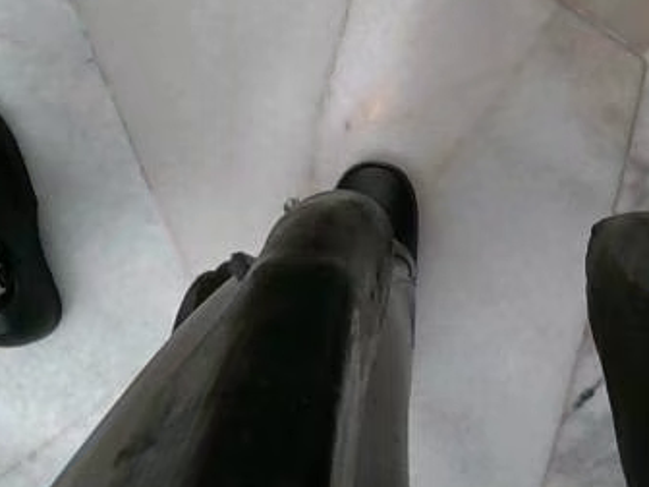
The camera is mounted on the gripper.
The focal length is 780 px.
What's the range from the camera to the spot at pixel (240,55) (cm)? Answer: 62.3 centimetres.
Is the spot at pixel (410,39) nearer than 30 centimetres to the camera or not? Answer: No.
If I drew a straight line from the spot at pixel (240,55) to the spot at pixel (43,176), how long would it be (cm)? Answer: 19.1 centimetres.
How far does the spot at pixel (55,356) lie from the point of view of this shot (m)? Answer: 0.700 metres.
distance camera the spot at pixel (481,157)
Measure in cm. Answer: 61.6 centimetres.
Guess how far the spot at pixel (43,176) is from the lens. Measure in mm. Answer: 667 millimetres.
